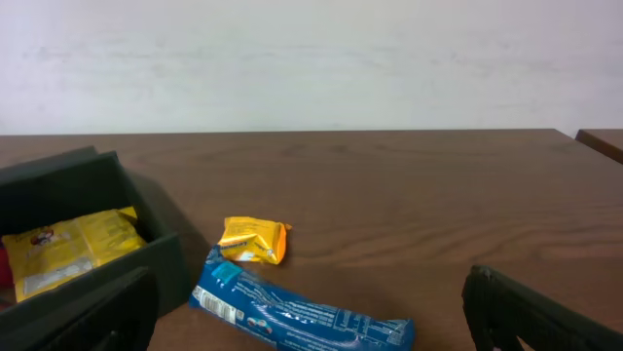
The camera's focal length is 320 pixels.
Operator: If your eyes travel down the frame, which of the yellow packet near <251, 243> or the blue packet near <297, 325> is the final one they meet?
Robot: the blue packet
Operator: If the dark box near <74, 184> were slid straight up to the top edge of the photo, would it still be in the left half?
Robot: yes
